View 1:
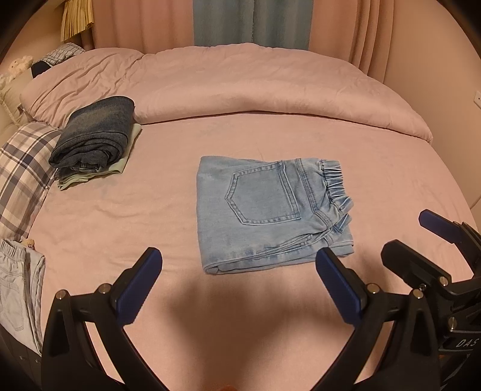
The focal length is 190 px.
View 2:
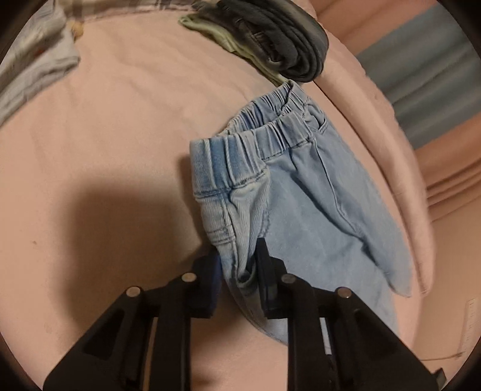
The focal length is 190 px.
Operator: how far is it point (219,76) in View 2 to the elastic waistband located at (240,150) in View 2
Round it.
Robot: ~5 inches
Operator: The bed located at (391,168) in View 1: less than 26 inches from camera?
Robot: Yes.
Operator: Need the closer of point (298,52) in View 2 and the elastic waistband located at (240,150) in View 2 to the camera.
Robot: the elastic waistband located at (240,150) in View 2
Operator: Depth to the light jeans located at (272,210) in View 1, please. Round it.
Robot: Approximately 10 inches.
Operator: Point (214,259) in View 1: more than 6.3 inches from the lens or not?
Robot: Yes.
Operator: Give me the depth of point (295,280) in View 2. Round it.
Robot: Estimated at 3 inches.
